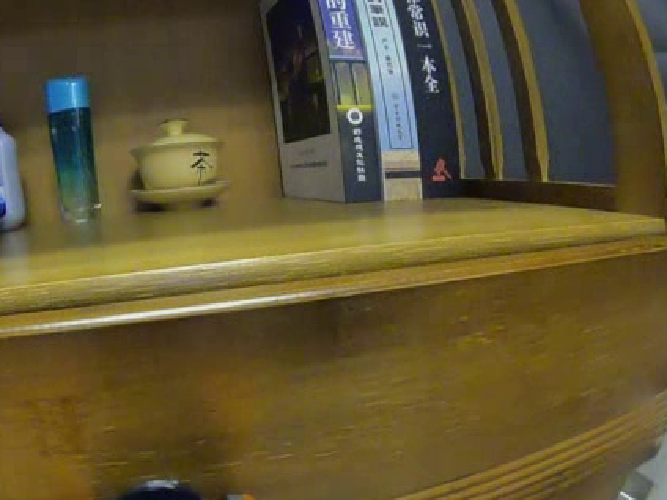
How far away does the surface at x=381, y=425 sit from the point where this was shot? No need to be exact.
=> About 17 cm.
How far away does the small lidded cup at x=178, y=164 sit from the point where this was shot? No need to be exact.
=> About 40 cm.
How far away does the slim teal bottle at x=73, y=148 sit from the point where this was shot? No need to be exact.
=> About 38 cm.
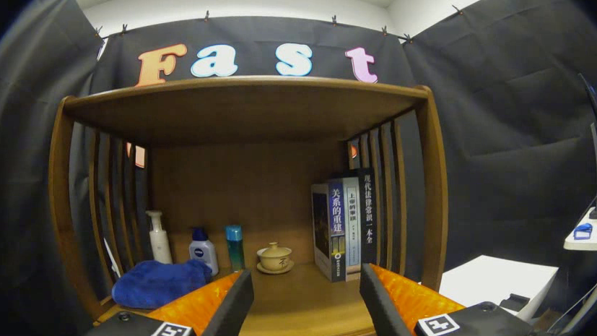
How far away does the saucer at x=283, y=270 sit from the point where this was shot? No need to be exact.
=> About 50 cm.
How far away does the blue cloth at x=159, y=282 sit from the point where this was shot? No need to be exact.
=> About 31 cm.
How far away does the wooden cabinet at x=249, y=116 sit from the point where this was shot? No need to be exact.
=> About 38 cm.
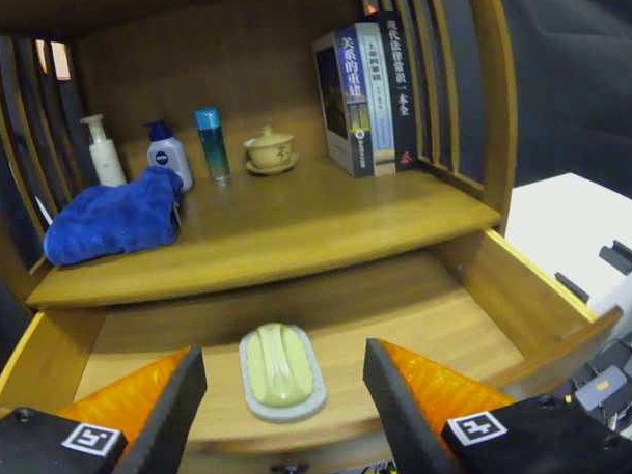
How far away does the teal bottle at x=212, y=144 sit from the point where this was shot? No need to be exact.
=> About 50 cm.
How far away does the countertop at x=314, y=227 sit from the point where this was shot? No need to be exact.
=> About 37 cm.
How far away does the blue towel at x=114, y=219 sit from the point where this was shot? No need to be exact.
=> About 33 cm.
